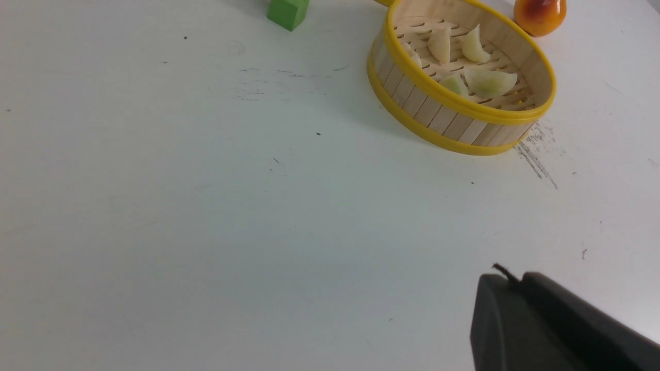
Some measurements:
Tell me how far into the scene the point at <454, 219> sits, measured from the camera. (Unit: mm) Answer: In this image, the depth of the point at <454, 219> is roughly 468 mm.
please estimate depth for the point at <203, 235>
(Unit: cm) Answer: From the viewpoint of this photo, the point at <203, 235> is 37.5 cm away.
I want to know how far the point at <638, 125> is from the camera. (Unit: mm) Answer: The point at <638, 125> appears at a camera distance of 698 mm.
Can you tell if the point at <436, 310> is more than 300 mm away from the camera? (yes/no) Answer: Yes
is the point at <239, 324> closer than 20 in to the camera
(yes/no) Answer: Yes
